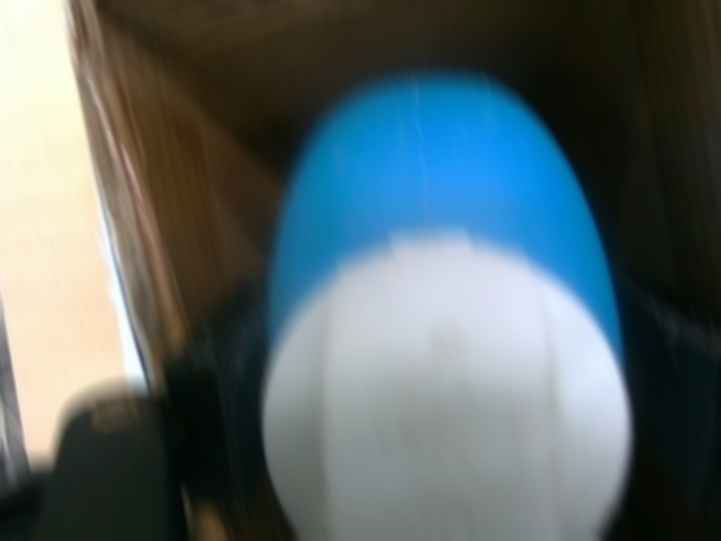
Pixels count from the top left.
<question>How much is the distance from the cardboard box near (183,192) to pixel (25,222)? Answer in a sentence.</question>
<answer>The 3D distance between the cardboard box near (183,192) and pixel (25,222) comes to 25.8 cm.</answer>
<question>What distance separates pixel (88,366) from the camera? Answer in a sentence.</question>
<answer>Pixel (88,366) is at a depth of 29.3 cm.</answer>
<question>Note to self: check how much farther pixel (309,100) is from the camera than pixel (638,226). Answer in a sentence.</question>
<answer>Along the optical axis, pixel (309,100) lies beyond pixel (638,226) by 2.5 cm.</answer>
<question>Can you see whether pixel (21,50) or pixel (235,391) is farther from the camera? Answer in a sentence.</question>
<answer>In this photo, of pixel (21,50) and pixel (235,391), the more distant one is pixel (21,50).</answer>
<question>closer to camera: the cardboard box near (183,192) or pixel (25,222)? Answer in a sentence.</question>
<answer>From the camera's viewpoint, the closer of the cardboard box near (183,192) and pixel (25,222) is the cardboard box near (183,192).</answer>
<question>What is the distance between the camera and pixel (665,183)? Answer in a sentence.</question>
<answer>The estimated depth of pixel (665,183) from the camera is 8.9 cm.</answer>
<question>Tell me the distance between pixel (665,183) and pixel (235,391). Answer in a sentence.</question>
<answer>Pixel (235,391) lies at a distance from pixel (665,183) of about 8.5 cm.</answer>
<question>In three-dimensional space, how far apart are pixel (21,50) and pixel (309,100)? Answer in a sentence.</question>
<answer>From pixel (21,50) to pixel (309,100) it is 26.3 cm.</answer>
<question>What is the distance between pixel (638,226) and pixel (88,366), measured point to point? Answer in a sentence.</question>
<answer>The distance of pixel (638,226) from pixel (88,366) is about 29.5 cm.</answer>
